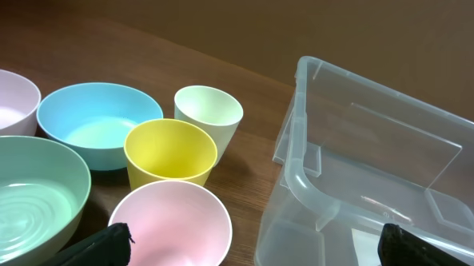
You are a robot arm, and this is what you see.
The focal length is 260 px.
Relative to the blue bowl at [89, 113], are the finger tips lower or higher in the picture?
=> Lower
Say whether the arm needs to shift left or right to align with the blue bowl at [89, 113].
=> Left
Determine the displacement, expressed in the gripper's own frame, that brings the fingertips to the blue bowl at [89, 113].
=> Left: 0.203 m / down: 0.032 m / forward: 0.228 m
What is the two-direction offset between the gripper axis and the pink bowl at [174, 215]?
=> Left: 0.064 m / down: 0.069 m
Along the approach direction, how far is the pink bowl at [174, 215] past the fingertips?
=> 0.089 m
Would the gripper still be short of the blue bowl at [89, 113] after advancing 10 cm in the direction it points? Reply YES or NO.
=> YES
